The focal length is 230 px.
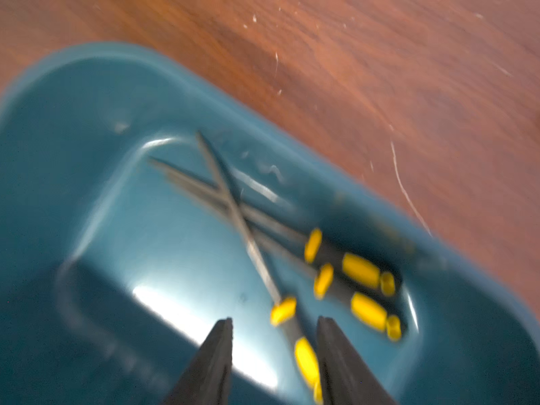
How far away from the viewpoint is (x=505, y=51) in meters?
0.17

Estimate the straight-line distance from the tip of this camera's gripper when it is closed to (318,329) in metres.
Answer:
0.02

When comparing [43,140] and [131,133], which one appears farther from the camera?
[131,133]

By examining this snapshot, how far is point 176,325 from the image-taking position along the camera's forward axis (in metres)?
0.15

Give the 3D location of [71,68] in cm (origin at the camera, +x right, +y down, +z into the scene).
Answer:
(-8.1, -5.1, 8.8)

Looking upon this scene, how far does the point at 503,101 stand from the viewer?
16.8 cm

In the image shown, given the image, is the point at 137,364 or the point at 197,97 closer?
the point at 197,97

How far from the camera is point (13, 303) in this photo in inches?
4.38

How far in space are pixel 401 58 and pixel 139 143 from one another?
190mm

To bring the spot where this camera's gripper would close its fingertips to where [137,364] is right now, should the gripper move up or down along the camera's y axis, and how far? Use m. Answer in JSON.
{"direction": "down", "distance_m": 0.047}

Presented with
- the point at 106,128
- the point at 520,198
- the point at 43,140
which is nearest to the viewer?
the point at 43,140

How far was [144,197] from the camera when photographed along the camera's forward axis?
0.491 ft

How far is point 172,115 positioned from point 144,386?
0.526 feet

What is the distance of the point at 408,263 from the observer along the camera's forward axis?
0.469 feet

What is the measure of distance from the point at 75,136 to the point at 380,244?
17.8 centimetres

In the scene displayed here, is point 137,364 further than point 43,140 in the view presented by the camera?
Yes

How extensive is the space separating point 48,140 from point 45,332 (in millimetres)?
101

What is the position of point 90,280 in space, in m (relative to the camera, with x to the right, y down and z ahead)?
(-0.119, 0.048, 0.144)

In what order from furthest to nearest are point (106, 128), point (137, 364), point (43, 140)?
point (137, 364) > point (106, 128) > point (43, 140)

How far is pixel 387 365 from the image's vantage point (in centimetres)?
15.1

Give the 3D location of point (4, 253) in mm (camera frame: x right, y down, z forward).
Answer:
(-126, 22, 101)

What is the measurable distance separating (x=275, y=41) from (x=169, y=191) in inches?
4.86

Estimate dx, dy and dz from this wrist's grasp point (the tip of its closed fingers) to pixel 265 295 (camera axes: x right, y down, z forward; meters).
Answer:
(-0.003, 0.006, 0.055)

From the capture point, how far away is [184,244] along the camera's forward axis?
0.15 metres

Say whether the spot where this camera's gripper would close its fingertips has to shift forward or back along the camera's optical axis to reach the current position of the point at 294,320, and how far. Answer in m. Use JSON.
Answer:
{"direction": "forward", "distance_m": 0.053}

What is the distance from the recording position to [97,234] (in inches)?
5.72

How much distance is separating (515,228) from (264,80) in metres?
0.20
